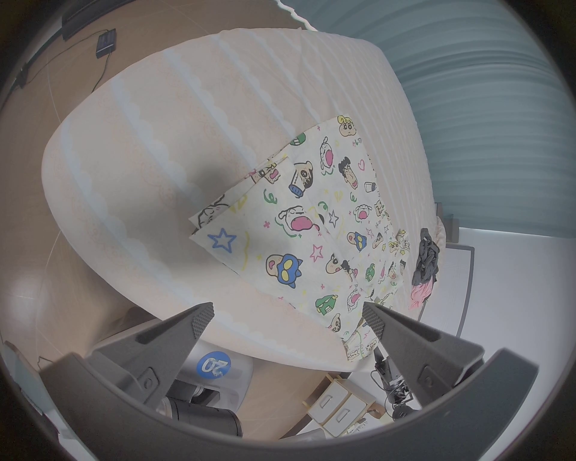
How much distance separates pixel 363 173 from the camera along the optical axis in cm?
29.2

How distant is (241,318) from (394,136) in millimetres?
677

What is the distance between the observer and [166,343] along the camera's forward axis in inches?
1.73

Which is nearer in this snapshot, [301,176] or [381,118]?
[301,176]

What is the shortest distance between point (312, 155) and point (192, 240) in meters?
0.196

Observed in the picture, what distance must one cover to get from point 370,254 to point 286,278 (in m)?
0.240

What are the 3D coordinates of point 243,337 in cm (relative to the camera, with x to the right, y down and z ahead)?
(-5.7, 13.8, 17.2)

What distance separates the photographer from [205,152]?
0.461 ft

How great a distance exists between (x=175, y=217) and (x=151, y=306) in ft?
0.323

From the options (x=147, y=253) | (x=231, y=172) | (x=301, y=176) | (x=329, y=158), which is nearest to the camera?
(x=147, y=253)

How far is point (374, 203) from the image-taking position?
330 millimetres

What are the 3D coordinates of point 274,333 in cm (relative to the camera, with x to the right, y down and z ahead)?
(-1.7, 14.7, 19.8)

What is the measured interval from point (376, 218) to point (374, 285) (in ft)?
0.555

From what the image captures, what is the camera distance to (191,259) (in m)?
0.138

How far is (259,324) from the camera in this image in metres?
0.183

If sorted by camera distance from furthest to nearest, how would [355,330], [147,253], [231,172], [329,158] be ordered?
1. [355,330]
2. [329,158]
3. [231,172]
4. [147,253]

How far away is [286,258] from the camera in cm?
18.4

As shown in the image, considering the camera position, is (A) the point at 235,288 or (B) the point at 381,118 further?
(B) the point at 381,118

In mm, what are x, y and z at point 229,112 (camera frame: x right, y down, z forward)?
(-68, -139, 150)

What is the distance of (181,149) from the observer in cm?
12.7

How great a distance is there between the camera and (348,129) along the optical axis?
254 mm

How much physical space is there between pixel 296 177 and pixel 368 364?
2.466 feet

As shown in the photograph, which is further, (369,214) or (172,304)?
(369,214)
